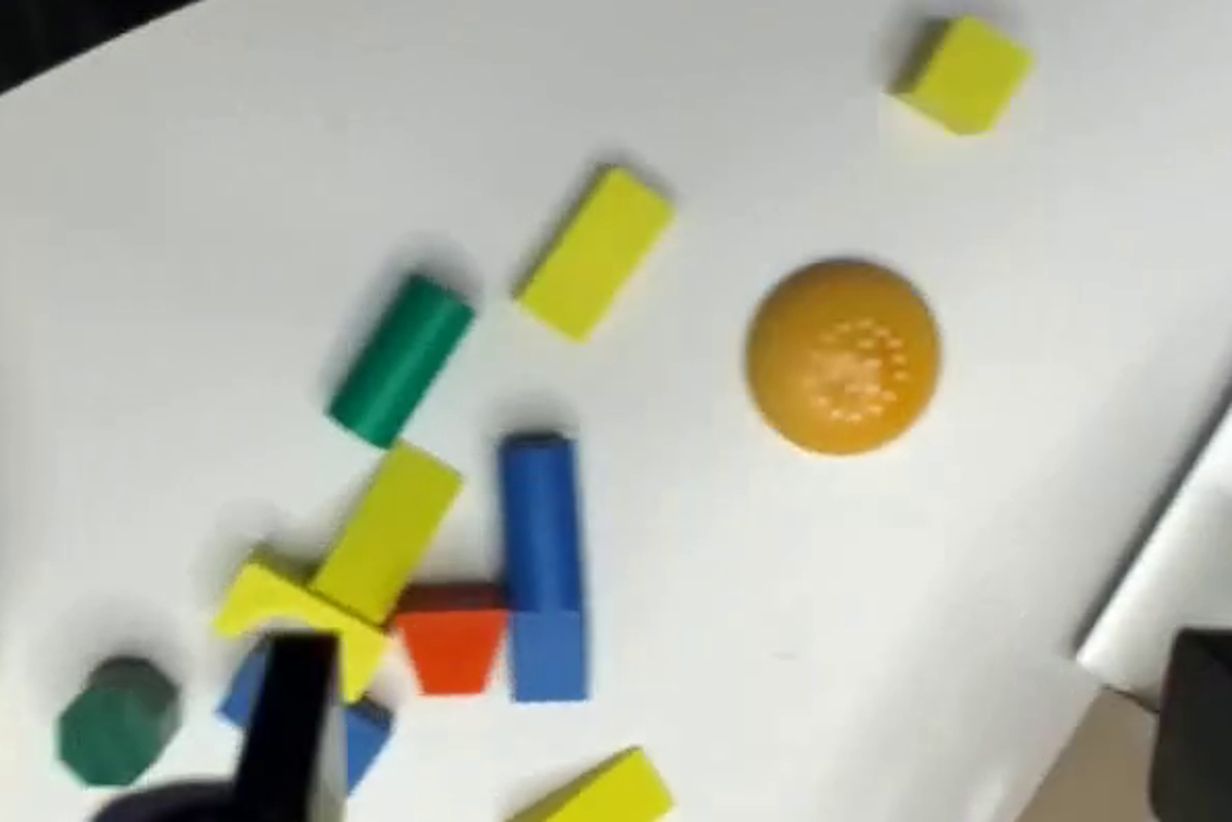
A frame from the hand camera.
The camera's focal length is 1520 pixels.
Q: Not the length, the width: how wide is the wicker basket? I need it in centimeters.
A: I can't spot any wicker basket.
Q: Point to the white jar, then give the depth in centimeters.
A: I don't see any white jar in this image.
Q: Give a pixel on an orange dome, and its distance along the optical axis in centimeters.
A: (841, 357), 54.4 cm
